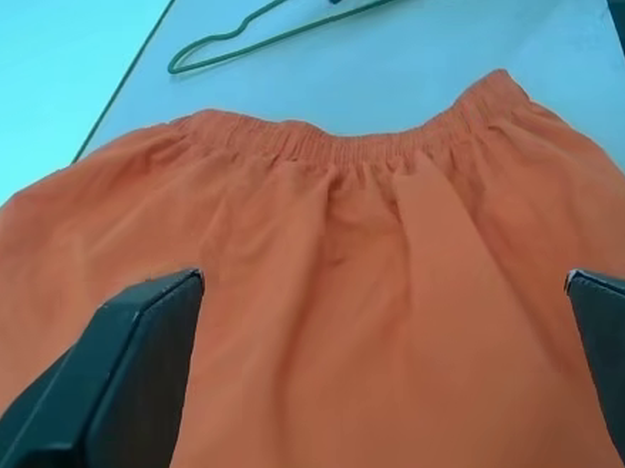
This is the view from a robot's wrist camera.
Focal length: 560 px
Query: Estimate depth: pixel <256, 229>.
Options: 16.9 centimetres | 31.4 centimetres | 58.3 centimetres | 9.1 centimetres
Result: 31.4 centimetres
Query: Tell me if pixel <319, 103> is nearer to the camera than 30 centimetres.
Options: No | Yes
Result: No
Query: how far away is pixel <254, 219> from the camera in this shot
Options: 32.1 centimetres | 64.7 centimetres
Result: 32.1 centimetres
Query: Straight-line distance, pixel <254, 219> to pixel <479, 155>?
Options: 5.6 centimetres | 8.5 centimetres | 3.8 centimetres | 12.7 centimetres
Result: 12.7 centimetres
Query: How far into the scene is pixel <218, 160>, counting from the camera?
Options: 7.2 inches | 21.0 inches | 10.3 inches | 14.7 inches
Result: 14.7 inches
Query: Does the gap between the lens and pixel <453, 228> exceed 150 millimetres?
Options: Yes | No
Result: Yes
